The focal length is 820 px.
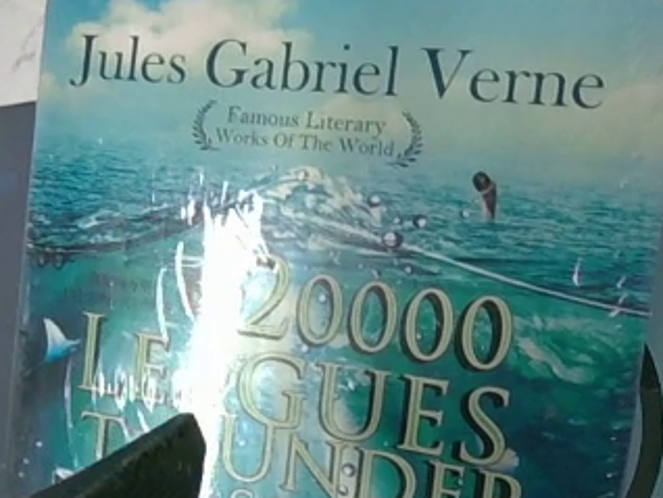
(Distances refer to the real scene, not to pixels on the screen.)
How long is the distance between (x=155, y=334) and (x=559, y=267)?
0.094 meters

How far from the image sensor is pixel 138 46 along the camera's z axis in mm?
200

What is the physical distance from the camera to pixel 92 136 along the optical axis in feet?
0.669

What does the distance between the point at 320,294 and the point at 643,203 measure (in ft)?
0.229

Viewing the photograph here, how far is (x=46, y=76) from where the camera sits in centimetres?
21.1

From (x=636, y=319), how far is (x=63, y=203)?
136 millimetres

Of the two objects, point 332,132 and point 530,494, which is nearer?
point 530,494

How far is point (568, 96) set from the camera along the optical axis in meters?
0.159

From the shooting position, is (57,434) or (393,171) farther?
(57,434)

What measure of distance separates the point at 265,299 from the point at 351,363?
0.96 inches

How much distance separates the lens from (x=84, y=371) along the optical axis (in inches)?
7.95

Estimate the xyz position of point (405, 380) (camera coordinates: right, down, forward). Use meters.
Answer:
(0.016, 0.027, 0.169)

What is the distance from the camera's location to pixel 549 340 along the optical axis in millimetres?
157

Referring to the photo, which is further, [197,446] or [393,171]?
[393,171]

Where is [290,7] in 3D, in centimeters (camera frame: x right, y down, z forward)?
(-0.8, -5.2, 18.4)

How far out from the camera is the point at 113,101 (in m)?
0.202

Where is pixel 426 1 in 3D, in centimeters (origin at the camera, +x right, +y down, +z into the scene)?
(2.0, -5.1, 17.2)

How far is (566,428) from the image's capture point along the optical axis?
15.5 centimetres

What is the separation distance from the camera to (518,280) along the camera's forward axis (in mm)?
160

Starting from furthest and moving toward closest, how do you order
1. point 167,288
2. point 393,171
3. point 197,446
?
1. point 167,288
2. point 393,171
3. point 197,446

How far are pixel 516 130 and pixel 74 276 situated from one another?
0.111m

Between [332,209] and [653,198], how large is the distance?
66mm

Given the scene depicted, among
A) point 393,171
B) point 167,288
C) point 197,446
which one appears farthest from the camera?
point 167,288
